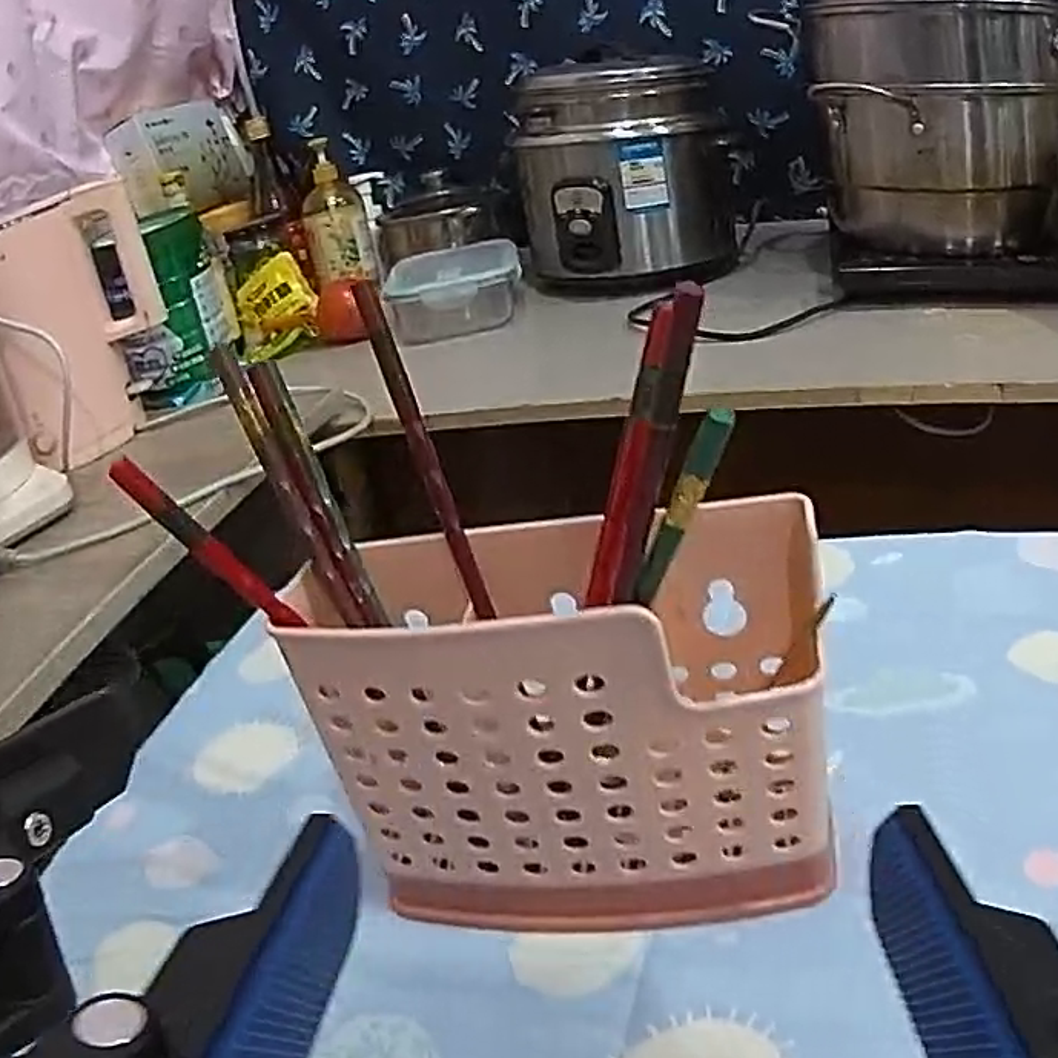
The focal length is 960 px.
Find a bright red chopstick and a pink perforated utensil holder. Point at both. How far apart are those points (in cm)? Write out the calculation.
Bright red chopstick: at (126, 472), depth ≈ 26.9 cm
Pink perforated utensil holder: at (544, 770), depth ≈ 31.7 cm
Difference in the image plane ≈ 16.1 cm
Depth difference = 31.7 - 26.9 = 4.8 cm
Distance = √(difference in the image plane² + depth difference²) = √(16.1² + 4.8²) = 16.8 cm
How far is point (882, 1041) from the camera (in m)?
0.289
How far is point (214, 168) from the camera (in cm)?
117.1
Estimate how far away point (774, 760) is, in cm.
31.8
